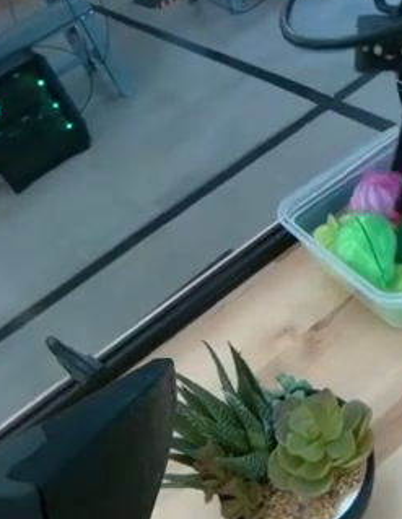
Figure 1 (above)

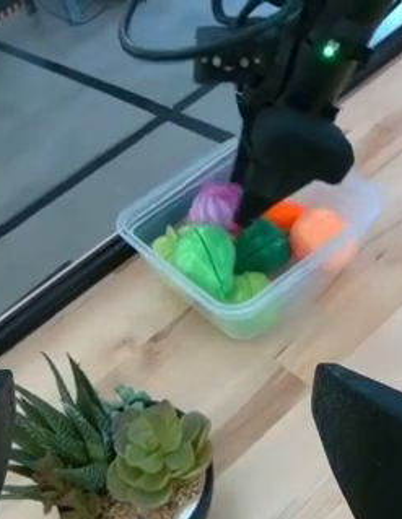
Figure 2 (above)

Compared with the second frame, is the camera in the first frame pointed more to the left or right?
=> Left.
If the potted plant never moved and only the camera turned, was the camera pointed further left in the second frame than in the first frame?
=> No.
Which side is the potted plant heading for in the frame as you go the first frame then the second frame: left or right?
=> Left.
